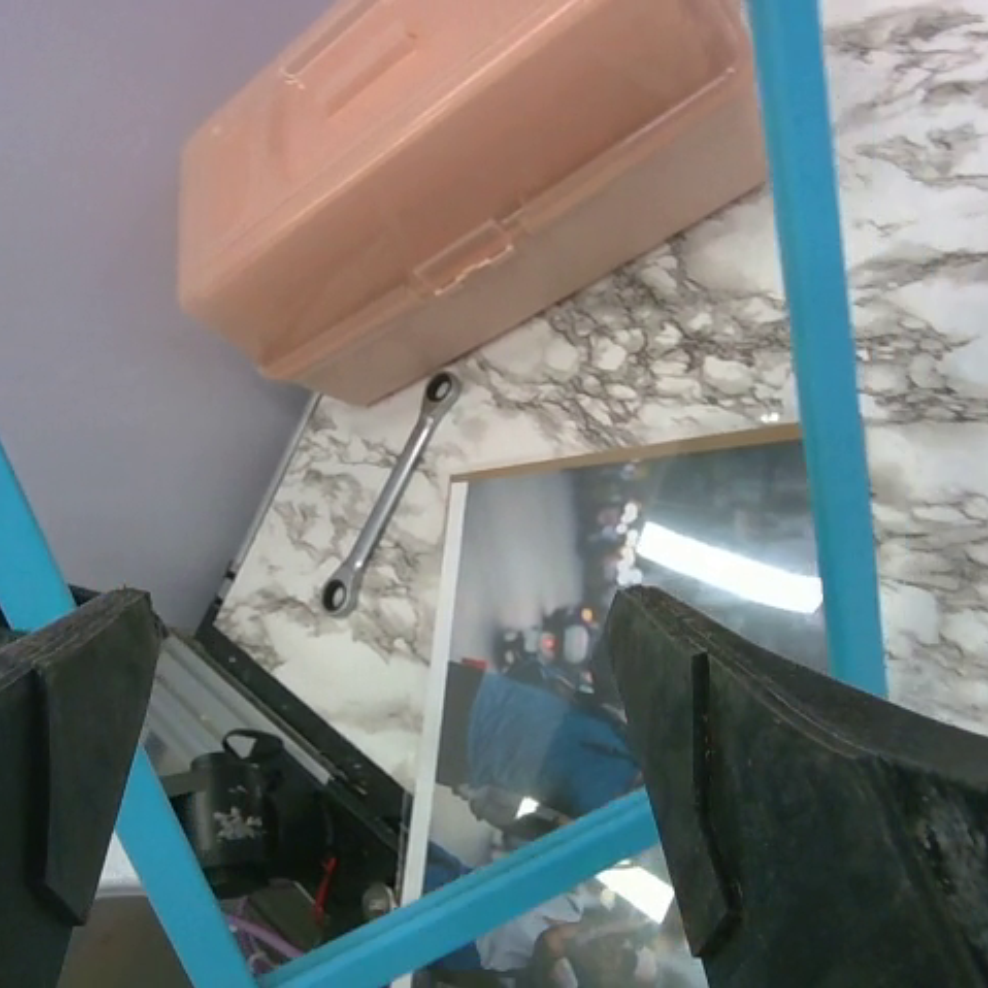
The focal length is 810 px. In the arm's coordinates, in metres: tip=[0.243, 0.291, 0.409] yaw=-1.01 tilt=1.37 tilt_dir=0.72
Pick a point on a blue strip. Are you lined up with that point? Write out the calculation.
Blue strip: pixel (788, 36)
Spot straight below the gripper: (854, 778)
Error right in the image ~ 0.085 m, ignoring height (the point only appears left of the landing spot because of the viewpoint)
Error up in the image ~ 0.209 m
Image right, in the arm's axes = (cos(yaw), sin(yaw)) = (cos(-1.01), sin(-1.01)) = (0.532, -0.847)
Image up, in the arm's axes = (-sin(yaw), cos(yaw)) = (0.847, 0.532)
Move = error right * image right + error up * image up = 0.085 * (0.532, -0.847) + 0.209 * (0.847, 0.532) = (0.222, 0.039) m
Goal = tip + move = (0.243, 0.291) + (0.222, 0.039) = (0.465, 0.330) m
Length of the move = sqrt(0.222**2 + 0.039**2) = 0.225 m
Lined up (within 0.02 m)? 0.225 >= 0.02, so no
